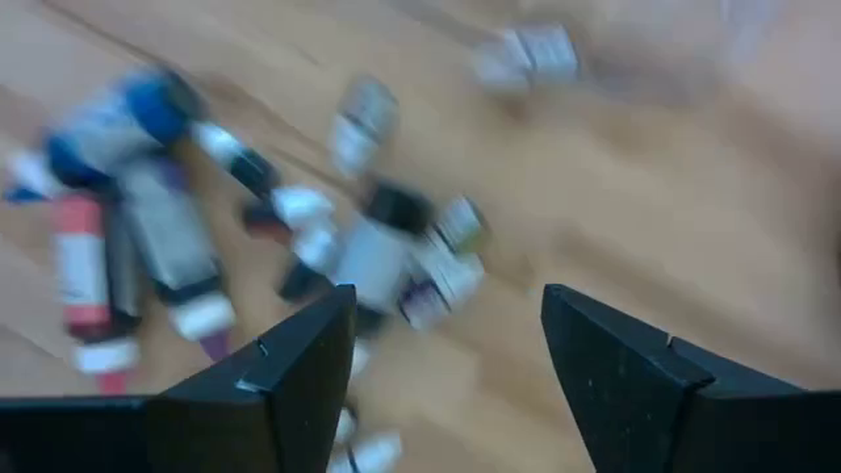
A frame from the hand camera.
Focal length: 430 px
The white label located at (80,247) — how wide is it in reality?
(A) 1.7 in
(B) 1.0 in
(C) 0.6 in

(B) 1.0 in

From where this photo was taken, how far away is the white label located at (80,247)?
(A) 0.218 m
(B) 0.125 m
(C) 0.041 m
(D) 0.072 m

(A) 0.218 m

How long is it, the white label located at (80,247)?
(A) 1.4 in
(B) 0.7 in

(A) 1.4 in

